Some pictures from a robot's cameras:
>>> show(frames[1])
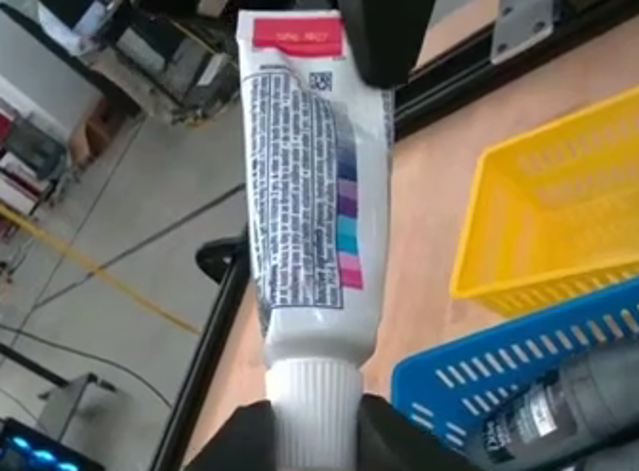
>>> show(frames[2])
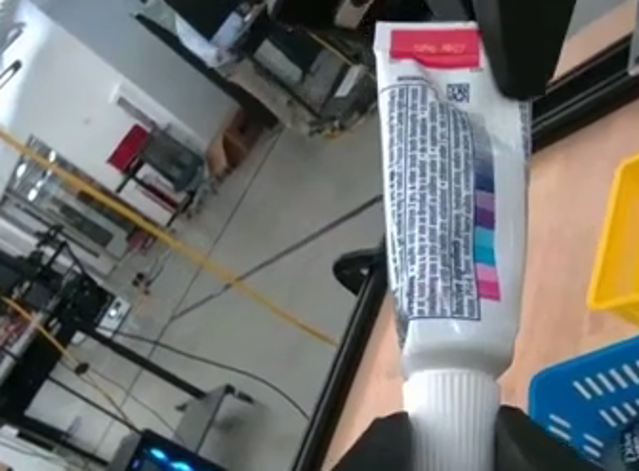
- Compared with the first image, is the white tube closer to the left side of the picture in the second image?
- No
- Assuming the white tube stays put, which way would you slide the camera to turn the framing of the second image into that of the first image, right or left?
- Right
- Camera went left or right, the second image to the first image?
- Right
